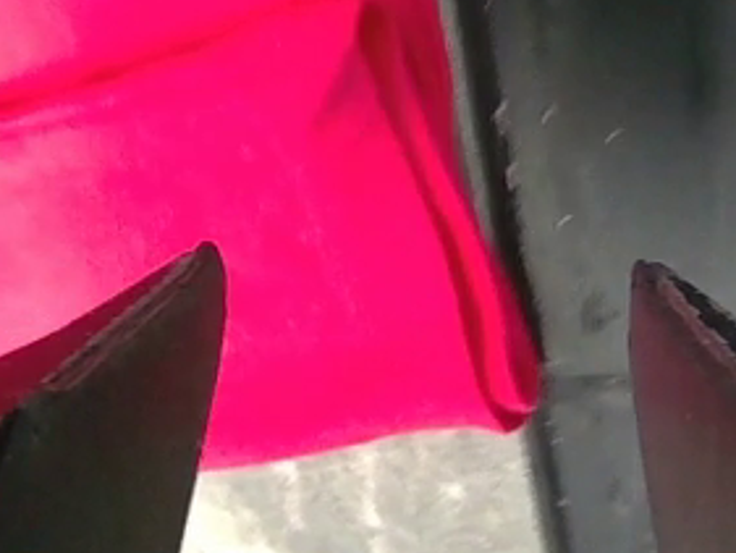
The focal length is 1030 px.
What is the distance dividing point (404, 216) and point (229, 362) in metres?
0.05

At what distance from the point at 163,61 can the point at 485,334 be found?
0.257 feet

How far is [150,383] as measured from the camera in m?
0.12

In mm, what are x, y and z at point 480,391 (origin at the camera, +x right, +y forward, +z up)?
(22, 197, -21)

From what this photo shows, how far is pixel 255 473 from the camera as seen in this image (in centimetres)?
23.6

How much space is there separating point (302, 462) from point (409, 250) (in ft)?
0.21

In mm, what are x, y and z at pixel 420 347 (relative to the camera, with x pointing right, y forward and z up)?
(10, 197, -13)

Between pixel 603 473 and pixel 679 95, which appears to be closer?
pixel 679 95

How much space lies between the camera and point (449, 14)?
17.4cm

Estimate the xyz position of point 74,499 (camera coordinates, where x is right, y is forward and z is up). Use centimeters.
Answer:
(-2.7, 10.0, -2.0)

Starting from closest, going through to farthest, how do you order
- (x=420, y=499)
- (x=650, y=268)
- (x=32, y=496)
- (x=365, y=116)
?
1. (x=32, y=496)
2. (x=650, y=268)
3. (x=365, y=116)
4. (x=420, y=499)

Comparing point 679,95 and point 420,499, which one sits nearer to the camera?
point 679,95

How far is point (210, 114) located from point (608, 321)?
0.08 metres

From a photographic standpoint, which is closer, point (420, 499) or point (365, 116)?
point (365, 116)

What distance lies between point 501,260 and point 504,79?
0.116 ft

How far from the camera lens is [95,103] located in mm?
198

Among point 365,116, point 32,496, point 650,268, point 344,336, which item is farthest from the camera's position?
point 344,336

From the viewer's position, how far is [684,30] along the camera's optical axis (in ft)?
0.53

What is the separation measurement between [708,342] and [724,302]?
3.14 inches

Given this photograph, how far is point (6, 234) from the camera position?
8.72 inches

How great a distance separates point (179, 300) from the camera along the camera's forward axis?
12.9 centimetres

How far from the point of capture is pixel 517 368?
19.6 cm

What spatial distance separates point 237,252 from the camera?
0.20 meters
